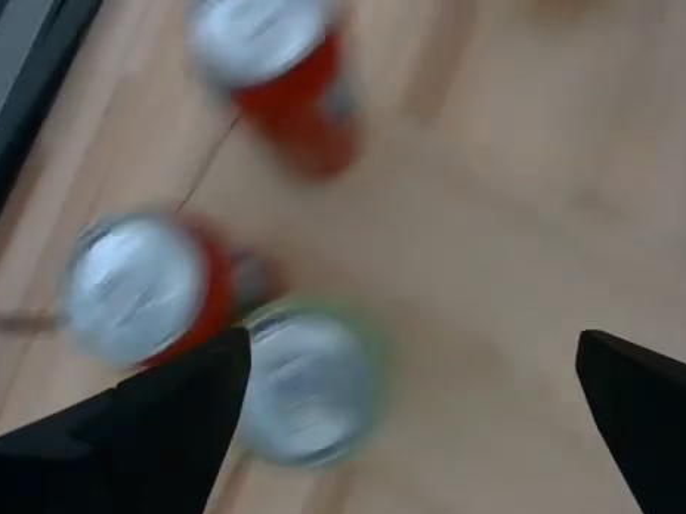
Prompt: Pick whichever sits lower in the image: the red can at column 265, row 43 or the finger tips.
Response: the finger tips

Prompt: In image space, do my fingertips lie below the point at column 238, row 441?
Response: no

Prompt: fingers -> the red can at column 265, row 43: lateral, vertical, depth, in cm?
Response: left by 5.1 / up by 7.4 / forward by 9.6

